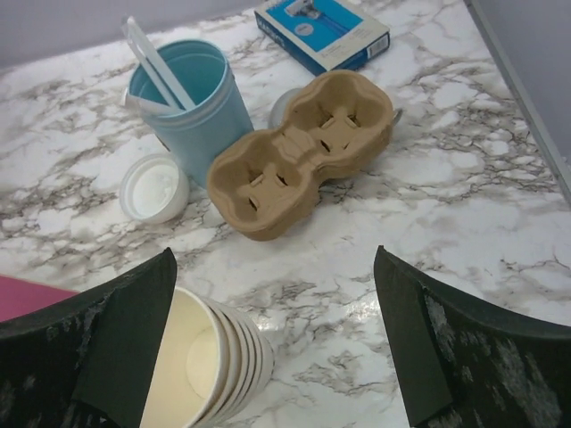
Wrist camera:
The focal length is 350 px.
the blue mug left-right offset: Left by 8.6 cm
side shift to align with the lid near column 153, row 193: Left by 16.9 cm
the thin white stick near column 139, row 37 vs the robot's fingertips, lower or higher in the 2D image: Higher
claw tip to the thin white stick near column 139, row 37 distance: 31.9 cm
